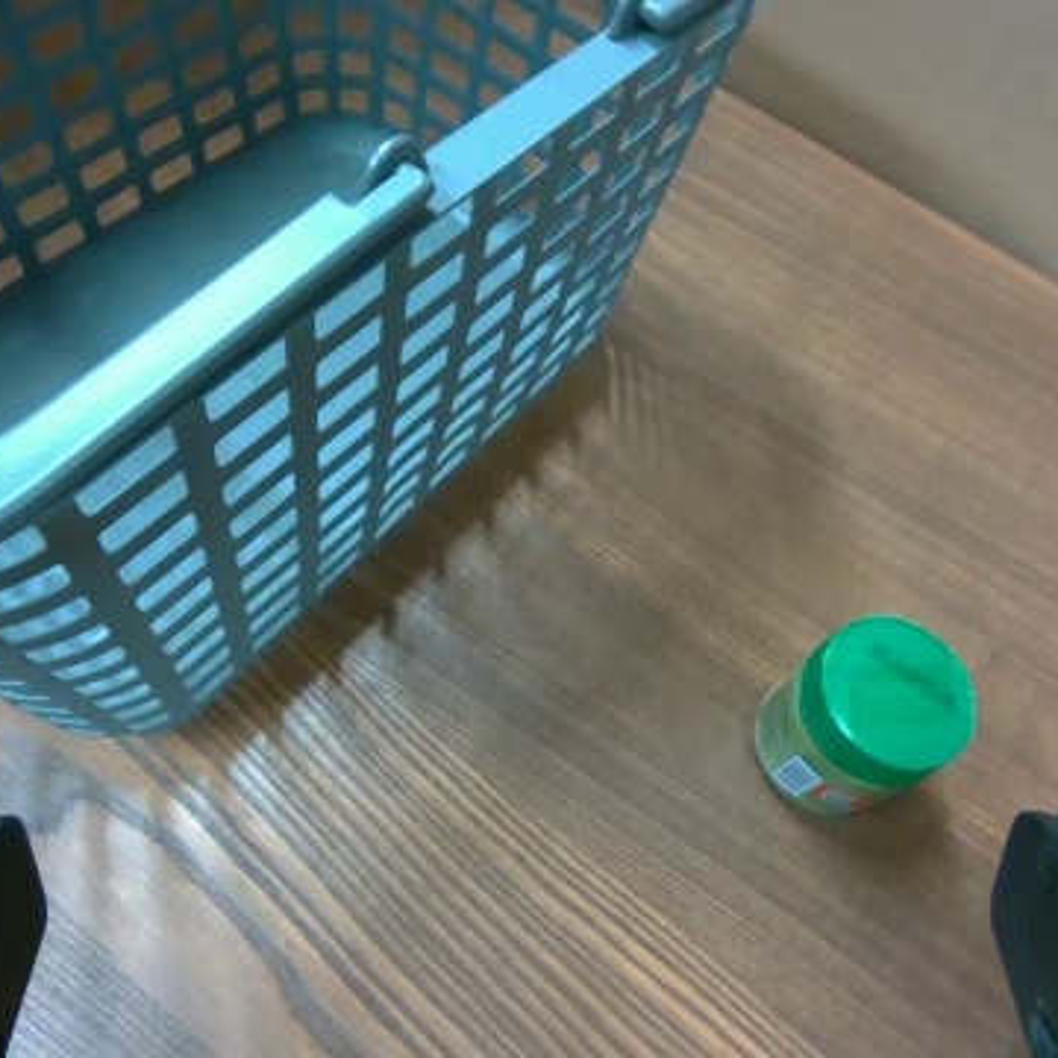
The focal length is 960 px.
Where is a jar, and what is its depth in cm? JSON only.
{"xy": [868, 718], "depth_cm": 37.5}
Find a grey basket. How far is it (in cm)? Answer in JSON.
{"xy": [86, 289], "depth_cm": 50.6}
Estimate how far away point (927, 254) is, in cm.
63.5
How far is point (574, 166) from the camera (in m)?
0.307
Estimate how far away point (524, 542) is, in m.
0.491
